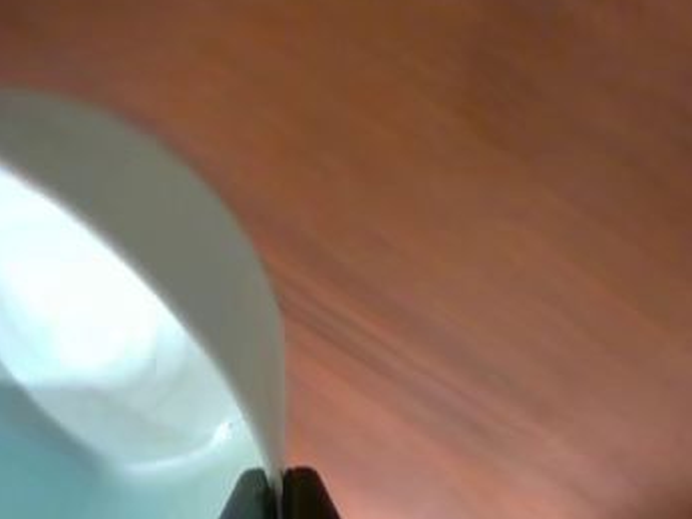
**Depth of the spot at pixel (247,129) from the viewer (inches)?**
Around 10.6 inches

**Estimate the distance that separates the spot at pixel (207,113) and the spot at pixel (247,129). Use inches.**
Around 0.7 inches

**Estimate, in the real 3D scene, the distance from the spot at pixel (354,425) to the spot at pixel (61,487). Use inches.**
Around 7.0 inches

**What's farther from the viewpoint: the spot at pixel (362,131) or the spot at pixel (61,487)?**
The spot at pixel (362,131)

